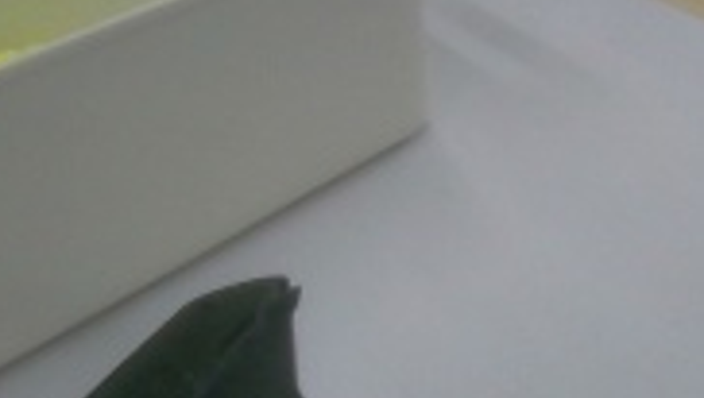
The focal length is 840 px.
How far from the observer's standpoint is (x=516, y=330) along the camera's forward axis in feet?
0.866

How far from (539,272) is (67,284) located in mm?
149

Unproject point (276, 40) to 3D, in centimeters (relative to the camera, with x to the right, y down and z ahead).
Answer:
(-2.2, -4.9, 27.6)

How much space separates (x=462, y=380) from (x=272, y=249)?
0.292 feet

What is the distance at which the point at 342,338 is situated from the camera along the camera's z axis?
274mm

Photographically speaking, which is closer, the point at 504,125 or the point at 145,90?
the point at 145,90

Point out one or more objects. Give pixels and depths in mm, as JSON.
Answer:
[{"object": "bin wall", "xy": [87, 214], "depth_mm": 270}]

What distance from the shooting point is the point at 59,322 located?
0.285 meters

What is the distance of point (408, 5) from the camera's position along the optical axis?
29.9 centimetres

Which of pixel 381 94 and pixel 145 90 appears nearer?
pixel 145 90

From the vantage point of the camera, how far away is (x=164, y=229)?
0.290 meters

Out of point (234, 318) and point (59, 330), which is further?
point (59, 330)

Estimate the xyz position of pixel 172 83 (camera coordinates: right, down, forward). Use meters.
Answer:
(-0.050, -0.033, 0.264)

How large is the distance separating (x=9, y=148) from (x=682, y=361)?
0.200 metres

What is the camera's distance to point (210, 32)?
26.2 cm

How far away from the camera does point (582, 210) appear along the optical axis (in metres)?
0.299

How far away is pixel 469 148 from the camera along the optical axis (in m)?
0.333

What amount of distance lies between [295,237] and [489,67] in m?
0.123
